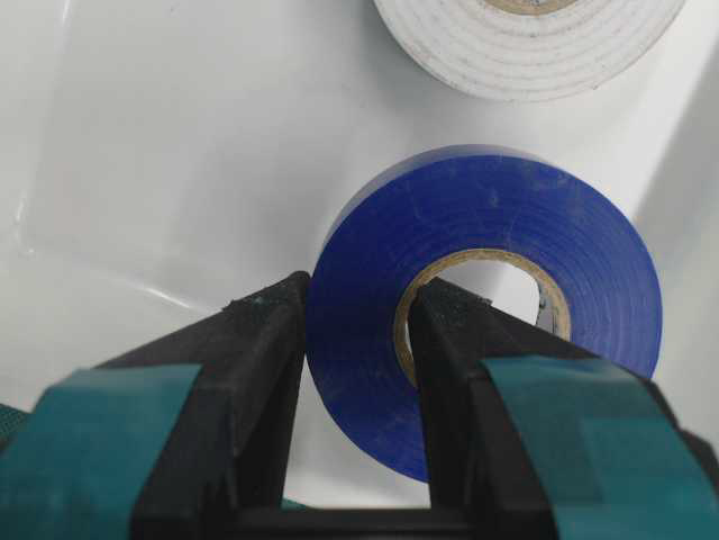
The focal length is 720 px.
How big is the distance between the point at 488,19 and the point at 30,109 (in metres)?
0.12

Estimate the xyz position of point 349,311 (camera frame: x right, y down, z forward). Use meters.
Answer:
(-0.001, 0.007, 0.123)

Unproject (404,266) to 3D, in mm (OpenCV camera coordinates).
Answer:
(8, -1, 121)

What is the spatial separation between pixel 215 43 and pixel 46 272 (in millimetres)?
79

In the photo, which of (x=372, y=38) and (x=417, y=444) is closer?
(x=417, y=444)

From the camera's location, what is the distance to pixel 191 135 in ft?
0.63

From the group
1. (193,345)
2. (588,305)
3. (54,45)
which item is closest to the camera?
(193,345)

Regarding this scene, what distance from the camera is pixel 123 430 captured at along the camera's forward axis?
0.213 ft

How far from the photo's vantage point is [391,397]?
0.13m

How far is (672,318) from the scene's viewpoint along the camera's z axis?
0.20 m

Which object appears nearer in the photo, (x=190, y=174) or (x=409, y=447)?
(x=409, y=447)

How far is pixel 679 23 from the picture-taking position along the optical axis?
0.18m

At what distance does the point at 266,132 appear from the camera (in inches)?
7.58

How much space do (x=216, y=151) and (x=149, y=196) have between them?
0.02 metres

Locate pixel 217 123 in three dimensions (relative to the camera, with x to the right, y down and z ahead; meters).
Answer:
(-0.038, -0.039, 0.192)

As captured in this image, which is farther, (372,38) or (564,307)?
(372,38)

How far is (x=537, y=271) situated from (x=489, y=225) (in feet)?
0.04

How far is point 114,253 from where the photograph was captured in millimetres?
201

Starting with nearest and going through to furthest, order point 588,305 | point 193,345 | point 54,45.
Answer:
point 193,345
point 588,305
point 54,45

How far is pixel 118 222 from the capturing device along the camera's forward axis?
19.9cm

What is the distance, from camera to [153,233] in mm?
200

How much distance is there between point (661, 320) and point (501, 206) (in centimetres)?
3.4

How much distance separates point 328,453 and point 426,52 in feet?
0.38
